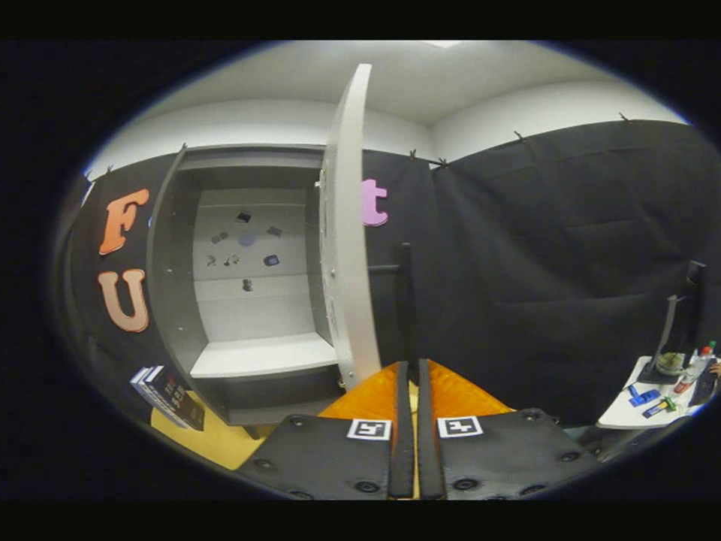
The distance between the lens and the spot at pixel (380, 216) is 46 inches.
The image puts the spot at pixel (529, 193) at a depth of 36 inches.
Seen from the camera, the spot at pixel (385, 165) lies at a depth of 48 inches.
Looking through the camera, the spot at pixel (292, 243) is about 33 inches away.
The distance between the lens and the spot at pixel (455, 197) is 48 inches.
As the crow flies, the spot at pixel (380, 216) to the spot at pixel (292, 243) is 20 inches.
